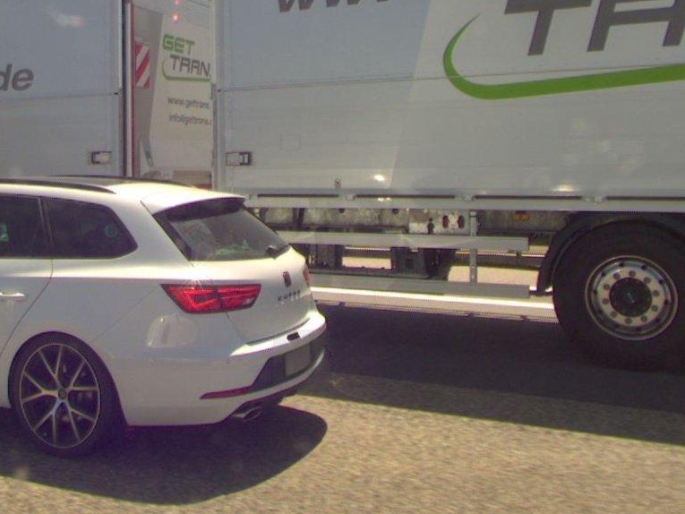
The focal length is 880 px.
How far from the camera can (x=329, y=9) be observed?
24.7ft

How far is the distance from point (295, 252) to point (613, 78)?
2.95m

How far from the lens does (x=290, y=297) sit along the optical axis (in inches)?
194

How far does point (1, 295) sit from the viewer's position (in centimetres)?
452

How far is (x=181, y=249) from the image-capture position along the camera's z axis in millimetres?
4476

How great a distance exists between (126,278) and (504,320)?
225 inches

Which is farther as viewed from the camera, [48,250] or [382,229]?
[382,229]

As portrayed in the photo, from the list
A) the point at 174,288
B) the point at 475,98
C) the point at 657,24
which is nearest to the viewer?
the point at 174,288

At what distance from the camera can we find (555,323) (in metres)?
9.25

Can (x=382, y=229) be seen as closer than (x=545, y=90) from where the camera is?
No

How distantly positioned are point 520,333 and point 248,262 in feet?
14.7

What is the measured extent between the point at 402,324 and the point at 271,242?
337cm

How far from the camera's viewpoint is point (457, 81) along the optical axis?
722cm

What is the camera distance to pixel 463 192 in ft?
23.9

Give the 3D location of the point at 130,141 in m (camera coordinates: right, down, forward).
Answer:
(-2.04, -1.06, 8.29)

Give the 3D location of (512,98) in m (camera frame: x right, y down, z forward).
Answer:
(1.27, -1.18, 7.11)

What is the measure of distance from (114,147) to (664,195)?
4.67m

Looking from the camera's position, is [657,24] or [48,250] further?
[657,24]

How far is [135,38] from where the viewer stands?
8.07 m

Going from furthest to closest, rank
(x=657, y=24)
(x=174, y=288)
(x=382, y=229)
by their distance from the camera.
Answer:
1. (x=382, y=229)
2. (x=657, y=24)
3. (x=174, y=288)

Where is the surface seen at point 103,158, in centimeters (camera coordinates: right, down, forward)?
(-229, -90, 821)

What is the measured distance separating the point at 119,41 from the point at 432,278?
363cm

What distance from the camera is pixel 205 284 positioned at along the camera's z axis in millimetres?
4366
